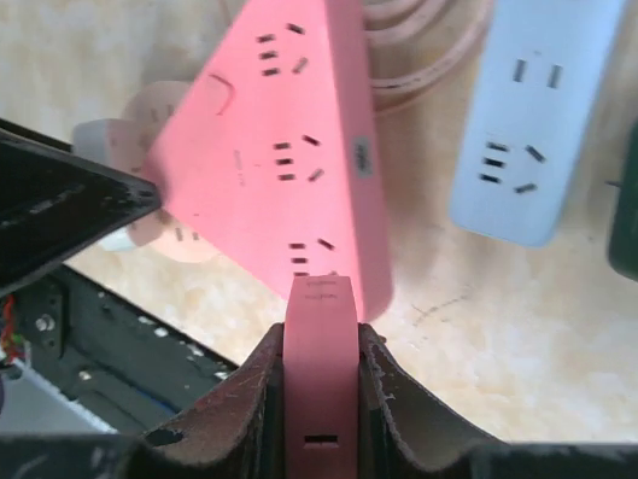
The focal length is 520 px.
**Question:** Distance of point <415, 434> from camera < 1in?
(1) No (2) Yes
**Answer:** (1)

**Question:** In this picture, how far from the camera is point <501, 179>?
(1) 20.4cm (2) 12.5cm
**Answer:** (1)

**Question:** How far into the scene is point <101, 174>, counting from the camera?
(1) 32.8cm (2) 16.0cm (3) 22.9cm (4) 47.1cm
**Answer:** (3)

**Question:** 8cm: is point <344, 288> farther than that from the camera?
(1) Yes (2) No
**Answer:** (1)

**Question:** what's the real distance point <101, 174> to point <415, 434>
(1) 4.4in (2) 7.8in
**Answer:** (2)

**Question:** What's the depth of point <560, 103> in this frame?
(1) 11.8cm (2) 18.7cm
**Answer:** (2)

